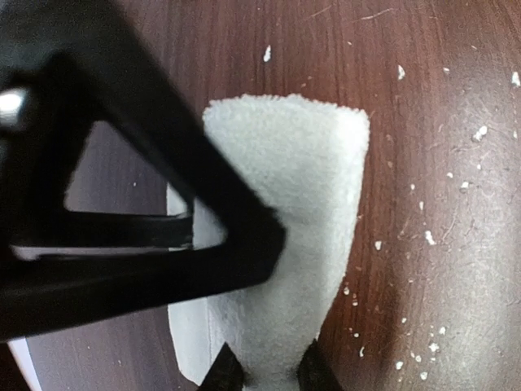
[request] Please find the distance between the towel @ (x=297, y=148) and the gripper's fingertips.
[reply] about 7.2 centimeters
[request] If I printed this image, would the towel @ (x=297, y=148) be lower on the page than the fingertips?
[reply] no
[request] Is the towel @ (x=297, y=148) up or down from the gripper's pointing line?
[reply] up
